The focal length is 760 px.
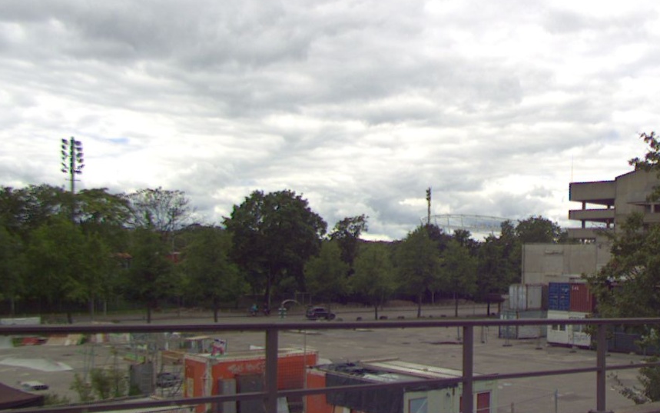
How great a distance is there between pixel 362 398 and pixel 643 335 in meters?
13.0

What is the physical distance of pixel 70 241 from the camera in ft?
261

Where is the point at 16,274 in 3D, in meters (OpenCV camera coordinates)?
(-27.65, 6.17, 72.96)

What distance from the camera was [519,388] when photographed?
42314 millimetres

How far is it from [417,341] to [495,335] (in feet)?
35.3

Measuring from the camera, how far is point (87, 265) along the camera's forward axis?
253ft

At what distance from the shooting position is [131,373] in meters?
37.9

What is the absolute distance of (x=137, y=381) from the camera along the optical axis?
37358mm

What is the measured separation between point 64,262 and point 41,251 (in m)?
4.07

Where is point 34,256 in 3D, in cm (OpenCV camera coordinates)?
(-2682, 467, 7518)

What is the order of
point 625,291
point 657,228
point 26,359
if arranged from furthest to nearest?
point 26,359, point 625,291, point 657,228

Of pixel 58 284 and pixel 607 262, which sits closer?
pixel 607 262

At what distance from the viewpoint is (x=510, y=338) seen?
7500 centimetres

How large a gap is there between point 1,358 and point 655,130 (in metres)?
53.0

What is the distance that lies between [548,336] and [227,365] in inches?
1688

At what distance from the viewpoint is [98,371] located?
125 feet

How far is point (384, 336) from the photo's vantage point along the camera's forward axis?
76.1 m

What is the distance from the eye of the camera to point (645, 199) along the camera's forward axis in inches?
649

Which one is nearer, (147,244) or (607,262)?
(607,262)

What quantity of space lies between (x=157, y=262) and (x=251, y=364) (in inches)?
1915

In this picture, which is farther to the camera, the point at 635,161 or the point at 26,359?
the point at 26,359

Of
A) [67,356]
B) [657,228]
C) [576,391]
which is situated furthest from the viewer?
[67,356]

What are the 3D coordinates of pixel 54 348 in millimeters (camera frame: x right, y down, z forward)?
(-22023, 11246, 64911)
